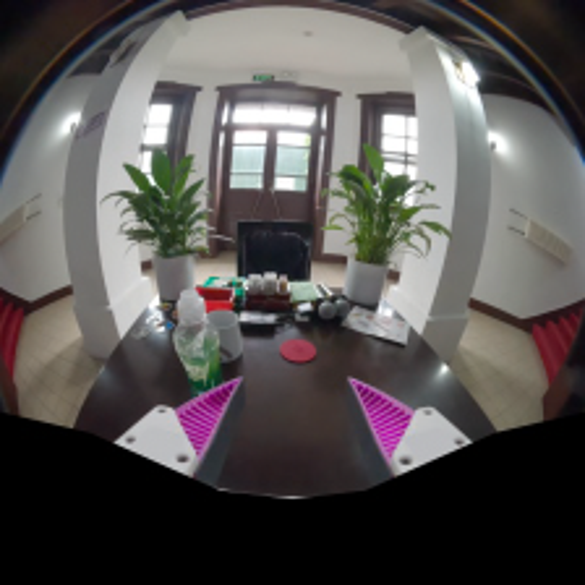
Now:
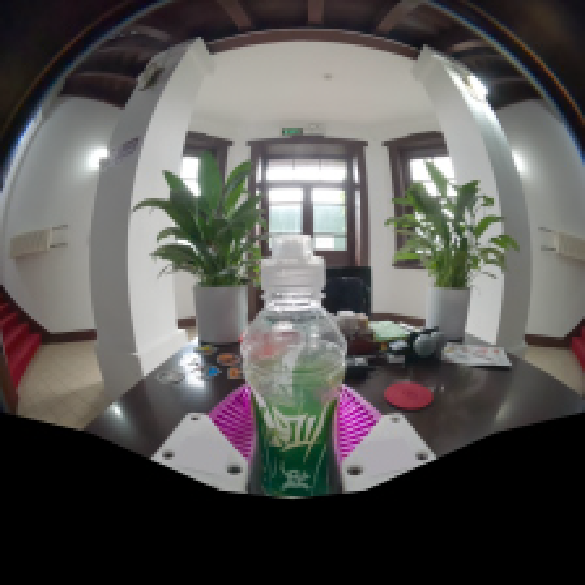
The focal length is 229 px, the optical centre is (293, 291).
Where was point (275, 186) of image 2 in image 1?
[241, 128]
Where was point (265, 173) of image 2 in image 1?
[231, 116]
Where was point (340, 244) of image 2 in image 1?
[301, 185]
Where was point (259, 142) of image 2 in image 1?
[229, 87]
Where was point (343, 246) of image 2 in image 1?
[303, 187]
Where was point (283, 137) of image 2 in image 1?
[254, 82]
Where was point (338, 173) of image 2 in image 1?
[306, 118]
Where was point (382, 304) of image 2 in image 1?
[334, 245]
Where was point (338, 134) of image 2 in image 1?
[311, 83]
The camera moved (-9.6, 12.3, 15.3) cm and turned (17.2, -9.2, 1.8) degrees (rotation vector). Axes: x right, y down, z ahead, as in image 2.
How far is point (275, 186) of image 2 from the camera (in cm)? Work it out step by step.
Same point in image 1: (241, 128)
Lens distortion: too large to triangulate
Depth ≈ 356.7 cm
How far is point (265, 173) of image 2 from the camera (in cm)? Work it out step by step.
Same point in image 1: (231, 116)
Lens distortion: too large to triangulate
Depth ≈ 359.6 cm
